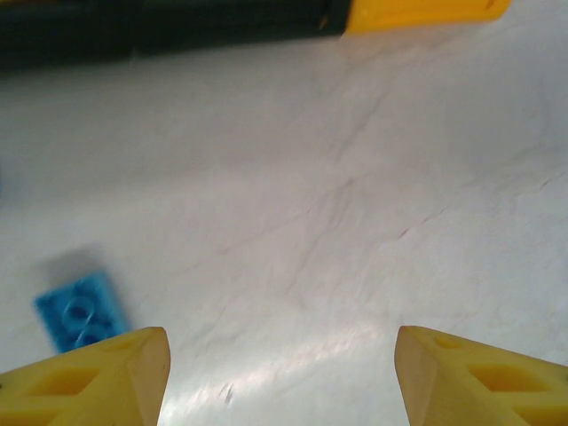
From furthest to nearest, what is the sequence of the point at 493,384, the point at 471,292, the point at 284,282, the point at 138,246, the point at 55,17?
the point at 471,292 > the point at 284,282 > the point at 138,246 > the point at 55,17 > the point at 493,384

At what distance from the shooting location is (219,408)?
215 mm

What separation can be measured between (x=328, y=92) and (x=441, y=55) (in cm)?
9.8

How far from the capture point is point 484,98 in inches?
10.53

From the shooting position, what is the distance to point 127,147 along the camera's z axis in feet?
0.66

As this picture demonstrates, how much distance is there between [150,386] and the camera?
0.08 metres

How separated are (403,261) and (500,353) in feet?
0.60

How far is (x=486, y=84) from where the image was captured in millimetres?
268

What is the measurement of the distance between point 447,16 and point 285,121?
0.409ft

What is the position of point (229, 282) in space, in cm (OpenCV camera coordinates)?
(-3.1, 4.3, 21.7)

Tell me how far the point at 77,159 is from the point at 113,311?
8.7cm

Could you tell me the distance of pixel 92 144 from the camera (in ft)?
0.65

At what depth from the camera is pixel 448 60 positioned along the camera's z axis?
259 millimetres

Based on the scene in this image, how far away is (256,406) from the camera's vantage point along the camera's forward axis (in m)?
0.22

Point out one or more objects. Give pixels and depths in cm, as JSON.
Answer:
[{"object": "blue lego", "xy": [79, 311], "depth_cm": 17.6}]

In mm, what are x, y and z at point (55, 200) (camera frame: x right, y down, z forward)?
(-124, -8, 192)

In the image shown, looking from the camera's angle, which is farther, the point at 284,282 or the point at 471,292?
the point at 471,292

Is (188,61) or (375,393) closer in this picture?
(188,61)
